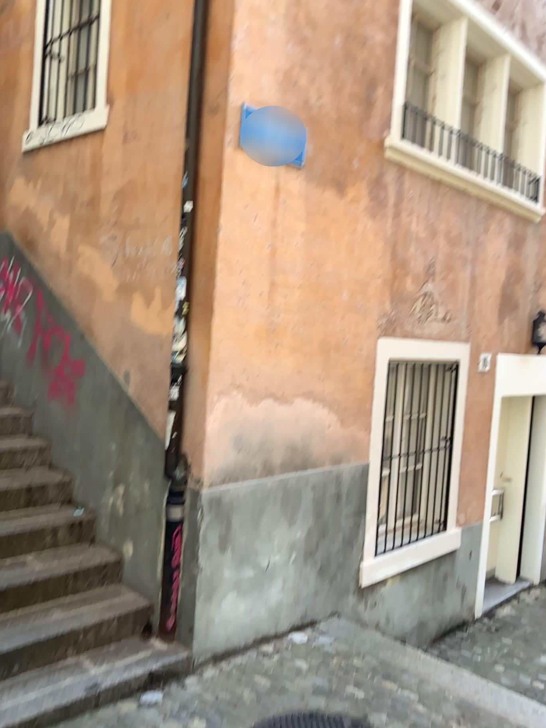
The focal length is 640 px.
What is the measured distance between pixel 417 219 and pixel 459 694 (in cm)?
308

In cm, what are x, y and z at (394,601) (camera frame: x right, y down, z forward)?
(93, 183, 491)

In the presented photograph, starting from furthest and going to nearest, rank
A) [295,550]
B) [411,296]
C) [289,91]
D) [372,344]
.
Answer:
1. [411,296]
2. [372,344]
3. [295,550]
4. [289,91]

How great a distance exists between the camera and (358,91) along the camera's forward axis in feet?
13.2

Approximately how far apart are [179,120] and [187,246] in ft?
2.43

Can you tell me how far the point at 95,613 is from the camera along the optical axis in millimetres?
3284

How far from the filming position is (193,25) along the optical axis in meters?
3.40

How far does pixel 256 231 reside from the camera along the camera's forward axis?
3.52m

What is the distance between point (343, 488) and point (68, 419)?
1883 mm

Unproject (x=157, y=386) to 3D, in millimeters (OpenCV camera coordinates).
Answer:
(-651, 128, 3597)

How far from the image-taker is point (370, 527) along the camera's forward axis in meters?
4.52

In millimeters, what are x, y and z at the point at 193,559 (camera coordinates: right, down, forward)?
(-419, 1036, 3373)

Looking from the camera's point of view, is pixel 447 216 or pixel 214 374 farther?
pixel 447 216

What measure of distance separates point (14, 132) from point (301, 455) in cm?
326

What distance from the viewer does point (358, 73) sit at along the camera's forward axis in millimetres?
4009

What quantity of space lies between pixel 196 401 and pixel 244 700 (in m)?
1.48

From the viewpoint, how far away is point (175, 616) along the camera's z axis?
3.41m

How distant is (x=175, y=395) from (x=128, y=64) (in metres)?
2.06

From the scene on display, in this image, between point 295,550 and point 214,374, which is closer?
point 214,374

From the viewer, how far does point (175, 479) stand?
3.47 m

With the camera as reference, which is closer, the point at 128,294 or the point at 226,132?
the point at 226,132

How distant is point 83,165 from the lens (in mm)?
4177

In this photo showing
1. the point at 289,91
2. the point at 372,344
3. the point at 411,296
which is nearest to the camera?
the point at 289,91
